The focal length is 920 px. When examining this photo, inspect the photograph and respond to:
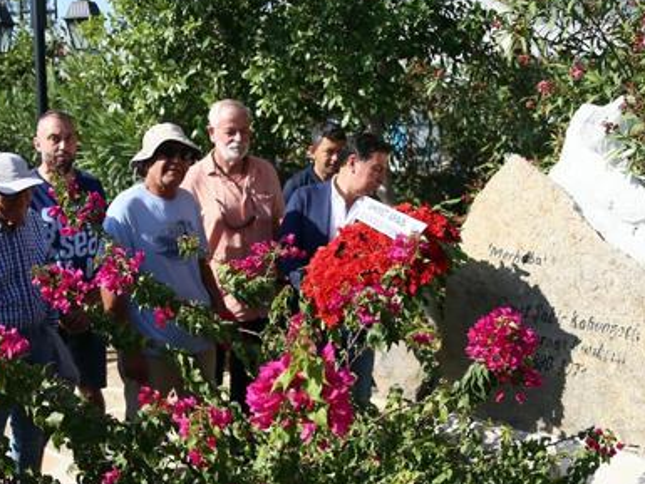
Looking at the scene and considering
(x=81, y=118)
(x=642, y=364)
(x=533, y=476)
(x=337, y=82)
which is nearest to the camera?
(x=533, y=476)

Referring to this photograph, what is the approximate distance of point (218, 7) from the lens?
230 inches

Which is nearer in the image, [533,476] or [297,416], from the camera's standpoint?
[297,416]

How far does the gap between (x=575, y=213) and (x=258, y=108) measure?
2.31 metres

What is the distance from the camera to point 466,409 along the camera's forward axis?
3046mm

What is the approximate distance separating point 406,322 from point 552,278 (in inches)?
38.7

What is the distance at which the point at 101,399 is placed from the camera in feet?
13.9

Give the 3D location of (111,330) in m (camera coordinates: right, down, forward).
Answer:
(-0.66, 0.28, 2.84)

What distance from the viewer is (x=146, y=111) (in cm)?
603

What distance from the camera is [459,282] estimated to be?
14.1ft

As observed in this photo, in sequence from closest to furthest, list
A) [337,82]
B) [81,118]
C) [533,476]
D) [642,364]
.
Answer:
[533,476]
[642,364]
[337,82]
[81,118]

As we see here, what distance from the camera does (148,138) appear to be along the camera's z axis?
4.02 meters

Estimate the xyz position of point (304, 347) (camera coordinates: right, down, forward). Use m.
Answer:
(-0.05, 0.27, 2.32)

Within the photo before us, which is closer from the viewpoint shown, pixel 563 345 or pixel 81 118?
pixel 563 345

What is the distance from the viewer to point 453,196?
6.57 meters

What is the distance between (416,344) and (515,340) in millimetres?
445

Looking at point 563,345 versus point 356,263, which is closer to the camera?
point 356,263

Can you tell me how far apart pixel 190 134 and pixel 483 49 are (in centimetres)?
199

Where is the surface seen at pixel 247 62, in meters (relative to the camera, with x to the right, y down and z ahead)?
(-0.48, -1.12, 5.82)

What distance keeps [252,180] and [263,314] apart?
78 cm

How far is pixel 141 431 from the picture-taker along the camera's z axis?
238 cm

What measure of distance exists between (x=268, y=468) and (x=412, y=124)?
481cm

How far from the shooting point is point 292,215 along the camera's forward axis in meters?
4.44
